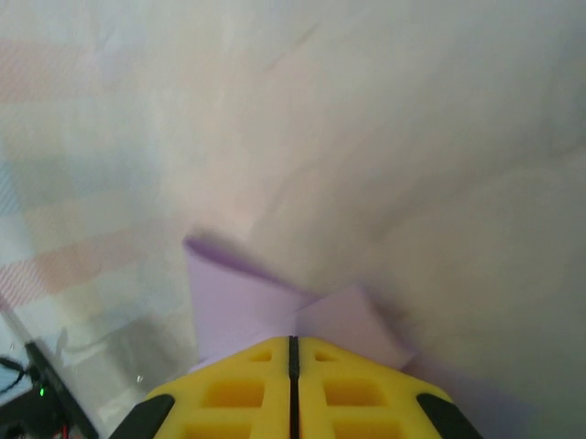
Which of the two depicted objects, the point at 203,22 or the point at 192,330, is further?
the point at 192,330

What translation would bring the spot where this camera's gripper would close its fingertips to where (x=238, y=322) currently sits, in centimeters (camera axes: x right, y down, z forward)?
(-1.7, -0.4, 1.7)

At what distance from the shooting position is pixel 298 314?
9.0cm

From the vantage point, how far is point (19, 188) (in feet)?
0.860

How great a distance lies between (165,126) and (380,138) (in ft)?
0.236

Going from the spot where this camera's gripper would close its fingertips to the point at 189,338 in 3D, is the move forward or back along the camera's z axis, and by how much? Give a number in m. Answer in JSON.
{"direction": "forward", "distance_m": 0.052}

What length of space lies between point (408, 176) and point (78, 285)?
0.789ft

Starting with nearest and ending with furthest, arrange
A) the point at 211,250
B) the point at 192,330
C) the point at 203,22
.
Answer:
the point at 203,22 → the point at 211,250 → the point at 192,330

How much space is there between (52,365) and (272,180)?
0.467 metres

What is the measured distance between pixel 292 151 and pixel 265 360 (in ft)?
0.152

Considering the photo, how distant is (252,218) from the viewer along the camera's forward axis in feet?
0.313

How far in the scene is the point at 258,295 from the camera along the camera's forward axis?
0.323 ft

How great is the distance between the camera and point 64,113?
16.2 cm

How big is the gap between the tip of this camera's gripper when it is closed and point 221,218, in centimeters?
4.3

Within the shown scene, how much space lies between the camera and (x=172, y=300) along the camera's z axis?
0.473ft

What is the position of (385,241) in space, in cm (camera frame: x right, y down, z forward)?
(1.9, 0.4, 7.1)

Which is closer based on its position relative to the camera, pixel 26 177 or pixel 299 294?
pixel 299 294

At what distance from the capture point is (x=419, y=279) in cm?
6.8

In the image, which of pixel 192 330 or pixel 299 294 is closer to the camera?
pixel 299 294

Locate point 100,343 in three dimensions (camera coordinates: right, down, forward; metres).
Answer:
(-0.128, 0.083, 0.242)

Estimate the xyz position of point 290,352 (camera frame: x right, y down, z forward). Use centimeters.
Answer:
(0.0, 2.9, 8.0)

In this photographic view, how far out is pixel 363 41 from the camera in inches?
2.42

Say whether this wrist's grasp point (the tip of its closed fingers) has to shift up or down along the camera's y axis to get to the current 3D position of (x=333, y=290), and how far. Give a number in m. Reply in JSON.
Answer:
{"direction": "up", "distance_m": 0.019}

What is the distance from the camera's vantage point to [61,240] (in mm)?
229

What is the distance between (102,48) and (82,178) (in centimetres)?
7.2

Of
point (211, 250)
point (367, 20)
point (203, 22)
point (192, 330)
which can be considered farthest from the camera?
point (192, 330)

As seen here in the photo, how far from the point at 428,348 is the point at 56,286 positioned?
298 millimetres
